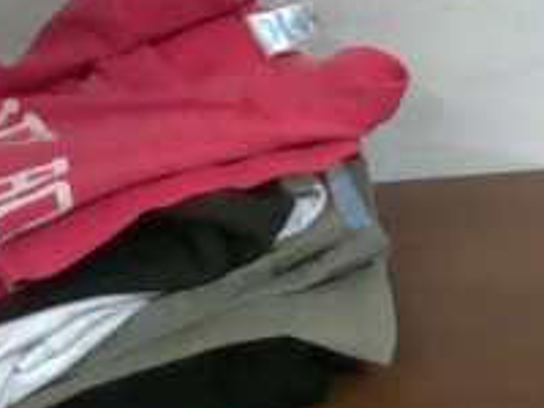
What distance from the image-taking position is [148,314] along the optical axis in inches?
16.86

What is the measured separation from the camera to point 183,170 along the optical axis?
438 mm

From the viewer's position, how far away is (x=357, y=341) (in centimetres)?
41.4

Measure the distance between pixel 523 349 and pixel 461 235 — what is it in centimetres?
13.3

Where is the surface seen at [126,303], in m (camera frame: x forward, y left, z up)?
(0.429, 0.064, -0.046)

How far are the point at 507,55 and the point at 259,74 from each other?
0.194 metres

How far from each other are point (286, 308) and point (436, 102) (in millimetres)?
241

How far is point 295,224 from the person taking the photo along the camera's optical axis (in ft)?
1.484

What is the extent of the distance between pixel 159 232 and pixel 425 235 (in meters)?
0.184

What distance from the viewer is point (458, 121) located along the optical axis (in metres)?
0.608

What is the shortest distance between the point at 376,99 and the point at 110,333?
0.572ft

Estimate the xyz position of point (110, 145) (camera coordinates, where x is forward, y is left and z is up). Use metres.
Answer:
(0.445, 0.072, 0.026)

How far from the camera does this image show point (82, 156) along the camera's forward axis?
44.1 cm

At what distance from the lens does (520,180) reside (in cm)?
60.1

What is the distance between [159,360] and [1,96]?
0.199 m

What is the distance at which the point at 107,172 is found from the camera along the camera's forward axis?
16.87 inches

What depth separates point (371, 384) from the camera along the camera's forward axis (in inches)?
16.51

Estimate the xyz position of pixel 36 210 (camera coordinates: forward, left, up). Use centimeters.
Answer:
(41.6, 9.7, -0.4)
